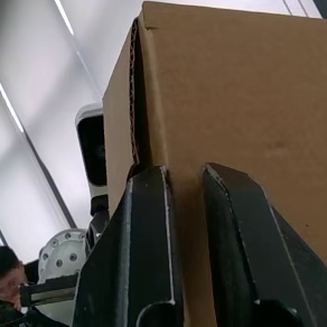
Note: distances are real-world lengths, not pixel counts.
The distance of the spot at (290,119) from the spot at (200,35) is about 0.033 m.
Of the spot at (135,188) and the spot at (149,141), the one sitting further away is the spot at (149,141).
The distance from the camera to the spot at (184,28) is 0.115 m.
The camera sees the spot at (200,35) at a depth of 0.116 m.
The spot at (184,28) lies at a distance from the spot at (135,188) of about 0.052 m.
The spot at (290,119) lies at roughly 0.119 m from the camera.
